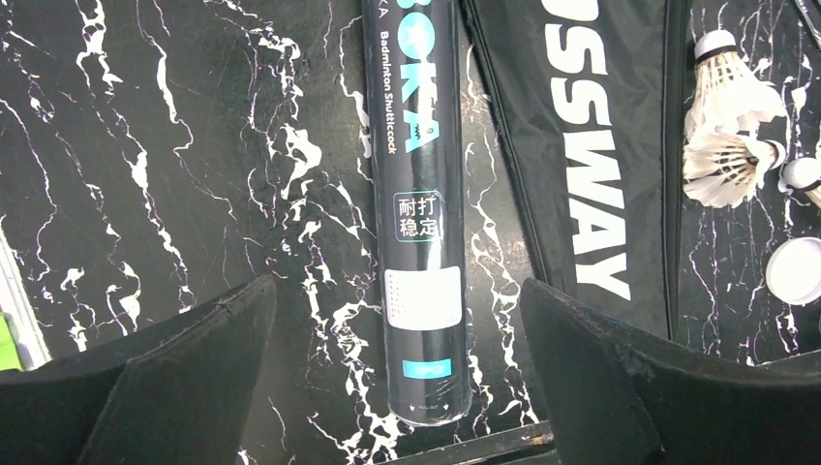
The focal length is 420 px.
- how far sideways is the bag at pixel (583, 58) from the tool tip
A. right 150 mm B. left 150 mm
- A. right 150 mm
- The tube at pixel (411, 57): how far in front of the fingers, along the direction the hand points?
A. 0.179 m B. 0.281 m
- A. 0.179 m
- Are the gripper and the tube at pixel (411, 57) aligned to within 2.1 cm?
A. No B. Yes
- B. Yes
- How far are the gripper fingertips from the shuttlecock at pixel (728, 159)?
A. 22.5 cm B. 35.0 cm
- B. 35.0 cm
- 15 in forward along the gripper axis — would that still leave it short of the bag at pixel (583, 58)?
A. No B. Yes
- A. No
